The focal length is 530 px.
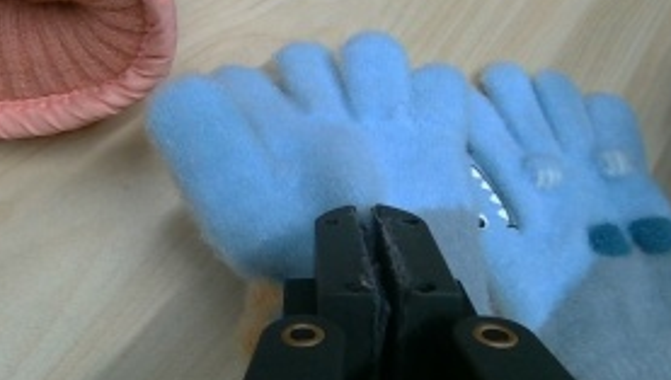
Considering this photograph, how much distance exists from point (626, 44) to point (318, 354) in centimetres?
21.9

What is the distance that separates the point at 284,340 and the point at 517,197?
11.4 centimetres

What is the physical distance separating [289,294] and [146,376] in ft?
0.191

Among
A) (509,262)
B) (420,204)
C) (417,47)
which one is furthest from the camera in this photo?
(417,47)

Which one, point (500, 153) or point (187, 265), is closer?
point (187, 265)

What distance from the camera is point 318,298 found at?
0.078m

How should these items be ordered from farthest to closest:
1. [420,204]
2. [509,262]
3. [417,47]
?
1. [417,47]
2. [509,262]
3. [420,204]

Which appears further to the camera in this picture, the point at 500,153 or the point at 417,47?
the point at 417,47

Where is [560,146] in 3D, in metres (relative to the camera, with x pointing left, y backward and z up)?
(-0.076, -0.180, 0.014)

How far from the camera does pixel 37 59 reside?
0.128 m

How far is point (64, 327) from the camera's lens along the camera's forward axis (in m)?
0.122

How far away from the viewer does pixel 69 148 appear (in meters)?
0.144

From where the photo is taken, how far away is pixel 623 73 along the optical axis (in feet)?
0.715

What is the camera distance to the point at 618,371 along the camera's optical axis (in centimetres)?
12.2

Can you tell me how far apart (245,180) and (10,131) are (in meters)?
0.070

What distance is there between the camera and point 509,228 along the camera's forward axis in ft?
0.514

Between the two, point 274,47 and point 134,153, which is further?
point 274,47

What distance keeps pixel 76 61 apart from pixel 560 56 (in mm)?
176

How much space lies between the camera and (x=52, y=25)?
0.417ft

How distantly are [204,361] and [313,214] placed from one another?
5.0 cm

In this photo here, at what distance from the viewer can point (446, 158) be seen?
0.138 m

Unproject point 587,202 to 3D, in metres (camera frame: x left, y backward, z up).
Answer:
(-0.079, -0.168, -0.004)

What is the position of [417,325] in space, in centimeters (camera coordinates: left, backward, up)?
(-1.2, -7.7, -2.0)
